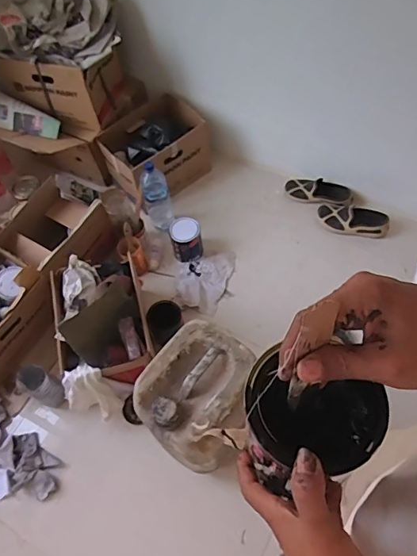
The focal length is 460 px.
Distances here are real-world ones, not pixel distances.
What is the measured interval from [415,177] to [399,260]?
0.899 feet

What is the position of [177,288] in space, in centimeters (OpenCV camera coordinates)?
(-10.6, 3.5, 154.2)

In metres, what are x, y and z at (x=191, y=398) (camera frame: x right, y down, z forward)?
(-0.038, 0.268, 1.011)

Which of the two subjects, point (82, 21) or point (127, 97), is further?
point (127, 97)

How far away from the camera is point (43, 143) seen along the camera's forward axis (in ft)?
5.105

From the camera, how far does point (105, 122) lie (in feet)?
5.249

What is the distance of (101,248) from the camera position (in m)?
1.461

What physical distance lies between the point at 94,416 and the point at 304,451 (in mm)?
1130

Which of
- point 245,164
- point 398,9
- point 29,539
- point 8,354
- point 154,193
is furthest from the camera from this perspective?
point 245,164

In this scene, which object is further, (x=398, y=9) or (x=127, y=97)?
(x=127, y=97)

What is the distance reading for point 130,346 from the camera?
1213mm

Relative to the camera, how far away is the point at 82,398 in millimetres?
1226

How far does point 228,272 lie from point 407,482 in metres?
1.208

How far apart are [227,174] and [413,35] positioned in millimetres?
842

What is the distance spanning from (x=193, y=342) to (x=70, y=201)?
78.2 centimetres

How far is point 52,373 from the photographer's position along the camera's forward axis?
1439mm

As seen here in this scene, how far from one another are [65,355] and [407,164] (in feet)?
3.886

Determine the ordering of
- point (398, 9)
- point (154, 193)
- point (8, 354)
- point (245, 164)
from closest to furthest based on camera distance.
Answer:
point (398, 9)
point (8, 354)
point (154, 193)
point (245, 164)

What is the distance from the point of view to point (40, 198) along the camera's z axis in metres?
1.496

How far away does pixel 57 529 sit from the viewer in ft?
4.061

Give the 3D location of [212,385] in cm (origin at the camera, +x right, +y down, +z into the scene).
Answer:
(1.0, 23.8, 101.3)

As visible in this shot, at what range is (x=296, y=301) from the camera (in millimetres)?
1499

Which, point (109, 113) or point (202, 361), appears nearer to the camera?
point (202, 361)
